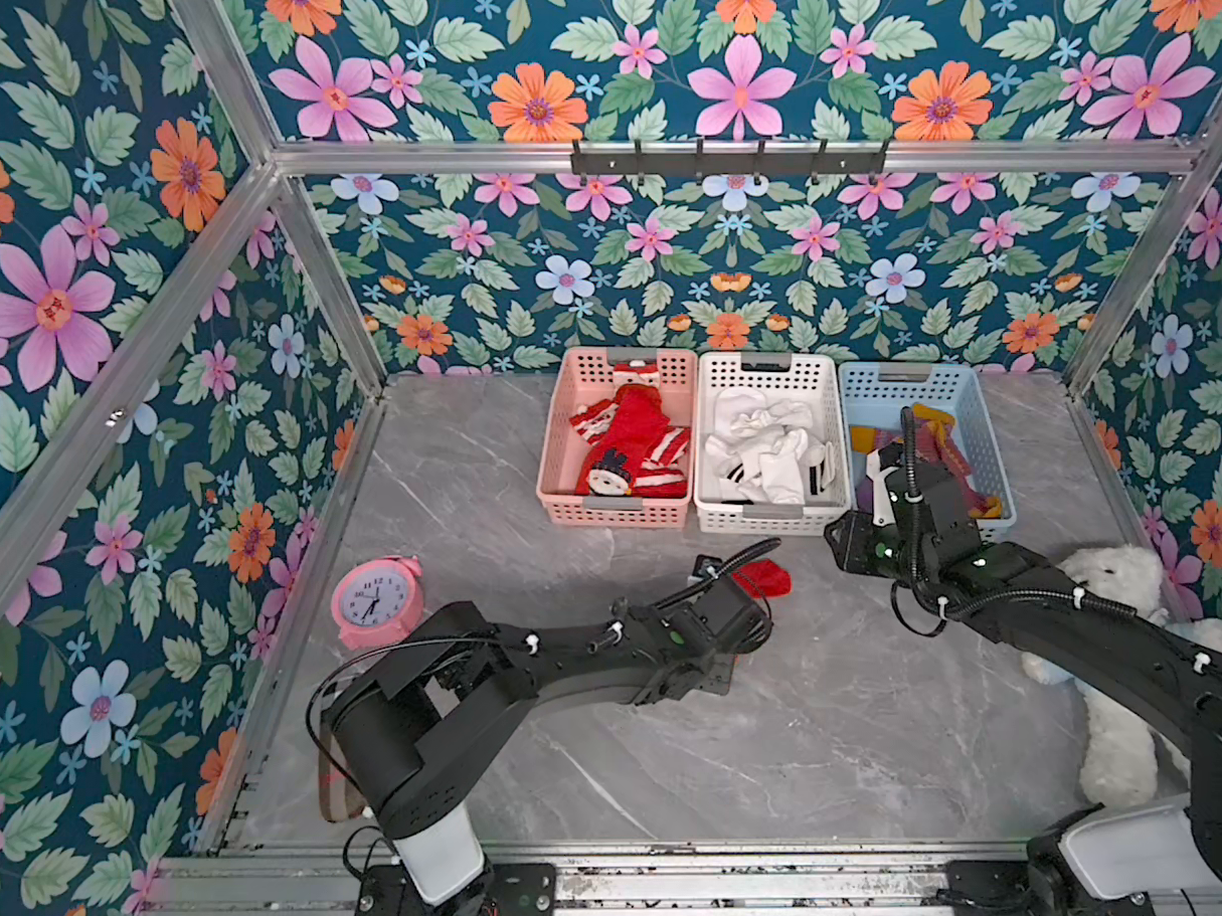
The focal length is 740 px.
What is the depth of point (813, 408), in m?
1.16
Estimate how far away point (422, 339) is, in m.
1.21
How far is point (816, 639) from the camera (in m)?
0.94
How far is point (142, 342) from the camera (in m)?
0.72
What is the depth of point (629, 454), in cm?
106.5
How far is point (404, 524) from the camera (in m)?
1.05
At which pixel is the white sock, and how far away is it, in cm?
(764, 448), 105.1 cm
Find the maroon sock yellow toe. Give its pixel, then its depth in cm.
(933, 427), 107.2 cm
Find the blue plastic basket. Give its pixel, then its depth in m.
(955, 430), 1.151 m
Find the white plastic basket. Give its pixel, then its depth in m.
(770, 431), 1.089 m
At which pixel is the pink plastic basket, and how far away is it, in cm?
(618, 452), 106.0 cm
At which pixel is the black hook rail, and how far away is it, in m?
(825, 160), 0.919 m
